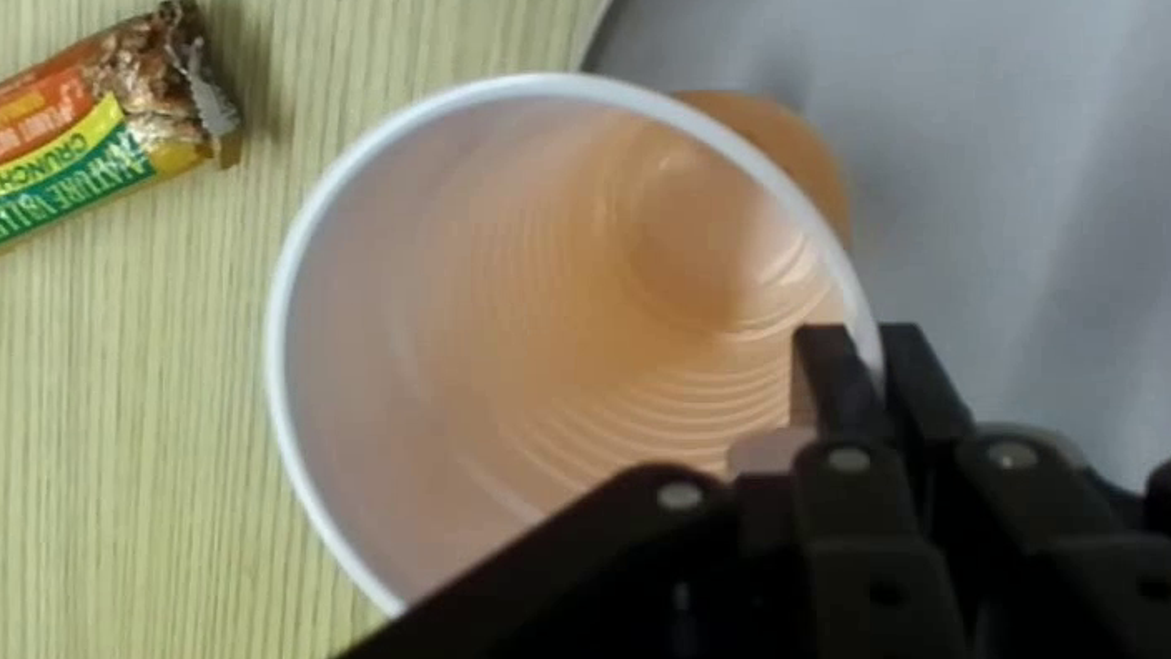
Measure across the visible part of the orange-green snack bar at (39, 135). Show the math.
True size: about 4.0 cm
Endpoints: (12, 77), (74, 212)
Size in pixels = sqrt((74 - 12)^2 + (212 - 77)^2) = 149 px
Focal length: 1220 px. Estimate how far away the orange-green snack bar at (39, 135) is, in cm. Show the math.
Depth = focal length * true size / size in pixels = 1220 * 4.0 / 149 = 32.8 cm
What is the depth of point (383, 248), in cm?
19.0
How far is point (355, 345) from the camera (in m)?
0.189
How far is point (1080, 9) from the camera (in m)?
0.291
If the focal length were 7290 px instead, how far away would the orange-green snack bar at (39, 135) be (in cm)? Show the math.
Depth = focal length * true size / size in pixels = 7290 * 4.0 / 149 = 195.7 cm
